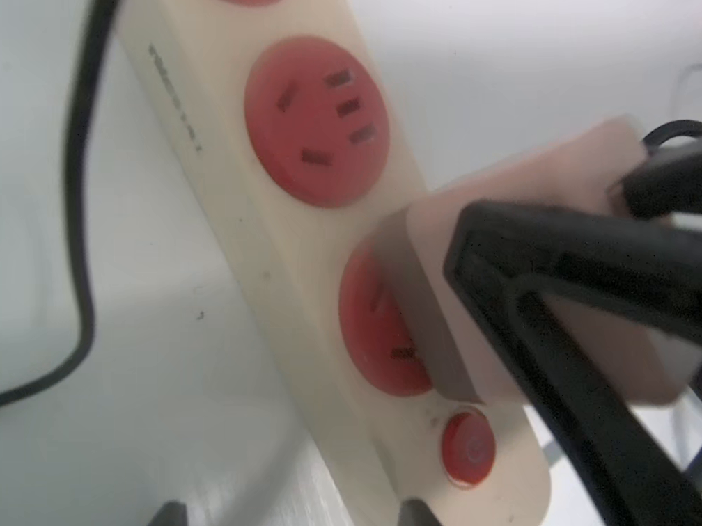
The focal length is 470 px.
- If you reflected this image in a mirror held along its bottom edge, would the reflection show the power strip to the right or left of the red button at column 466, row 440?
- left
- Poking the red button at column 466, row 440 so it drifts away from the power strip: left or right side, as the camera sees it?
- left
